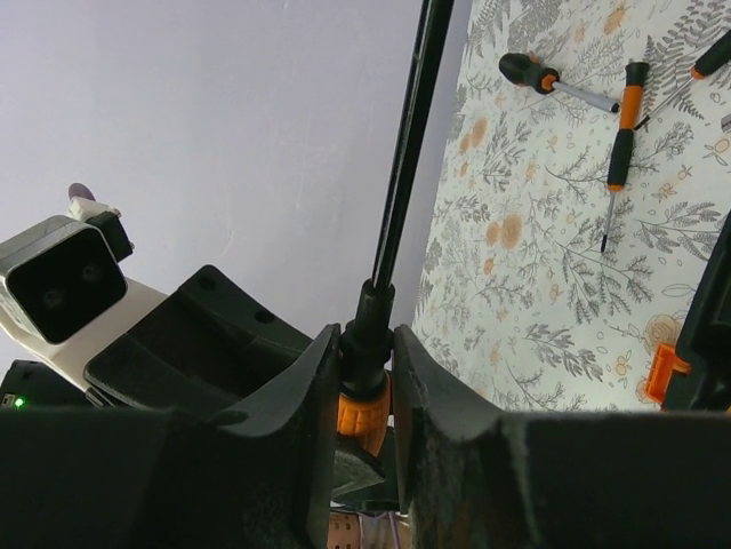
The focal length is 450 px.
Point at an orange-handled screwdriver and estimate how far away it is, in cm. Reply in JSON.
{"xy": [637, 69], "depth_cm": 32.8}
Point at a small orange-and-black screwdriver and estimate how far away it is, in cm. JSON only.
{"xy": [521, 69], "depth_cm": 46.2}
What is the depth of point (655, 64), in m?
0.327
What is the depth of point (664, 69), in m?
0.318
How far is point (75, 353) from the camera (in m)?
0.188
